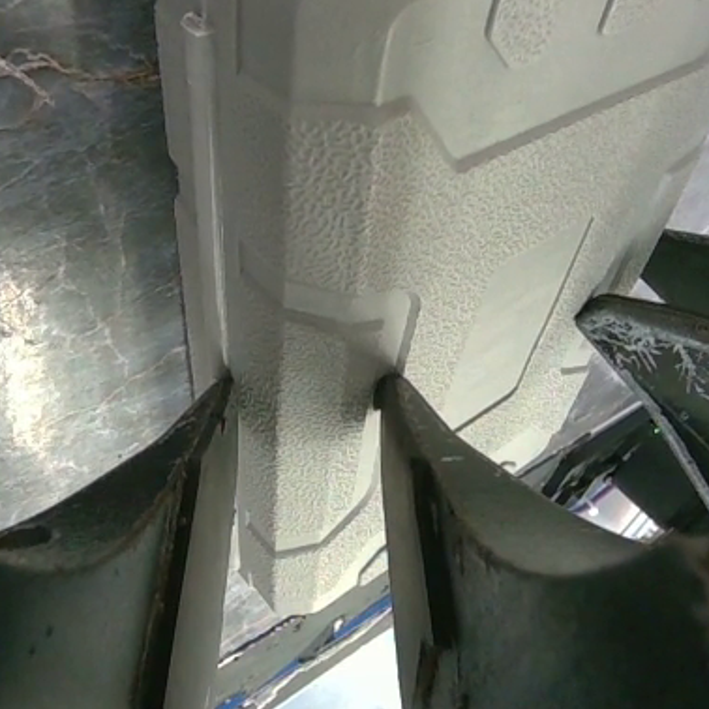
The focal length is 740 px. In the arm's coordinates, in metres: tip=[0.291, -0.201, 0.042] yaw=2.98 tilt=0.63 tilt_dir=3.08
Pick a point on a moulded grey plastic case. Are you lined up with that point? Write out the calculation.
Moulded grey plastic case: pixel (452, 62)
Where the gripper would land if lowered vertically: (307, 395)
Offset right in the image ≈ 0.013 m
Offset up in the image ≈ 0.074 m
Image right, in the arm's axes = (cos(yaw), sin(yaw)) = (cos(2.98), sin(2.98)) = (-0.987, 0.161)
Image up, in the arm's axes = (-sin(yaw), cos(yaw)) = (-0.161, -0.987)
Move = offset right × image right + offset up × image up = 0.013 × (-0.987, 0.161) + 0.074 × (-0.161, -0.987) = (-0.025, -0.071) m
Goal = tip + move = (0.291, -0.201) + (-0.025, -0.071) = (0.266, -0.272) m
Length of the move = √((-0.025)² + (-0.071)²) = 0.075 m
Lined up (within 0.02 m)? 0.075 ≥ 0.02, so no
